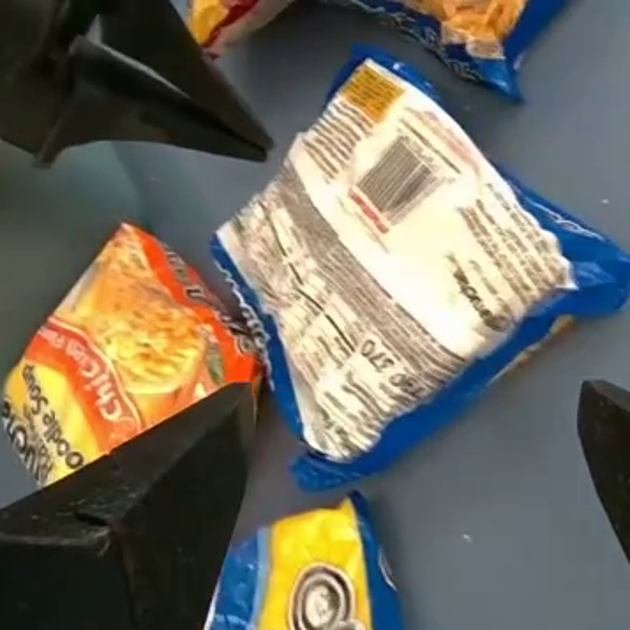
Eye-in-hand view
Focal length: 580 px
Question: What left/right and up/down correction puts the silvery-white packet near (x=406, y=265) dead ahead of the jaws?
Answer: left: 0.2 centimeters / up: 1.0 centimeters

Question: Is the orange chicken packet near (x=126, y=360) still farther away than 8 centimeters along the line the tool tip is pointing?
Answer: yes

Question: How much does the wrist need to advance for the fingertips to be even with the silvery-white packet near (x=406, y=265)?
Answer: roughly 6.6 centimeters

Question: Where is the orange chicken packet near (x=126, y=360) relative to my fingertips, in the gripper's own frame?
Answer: left: 10.9 centimeters / down: 4.1 centimeters / forward: 10.9 centimeters

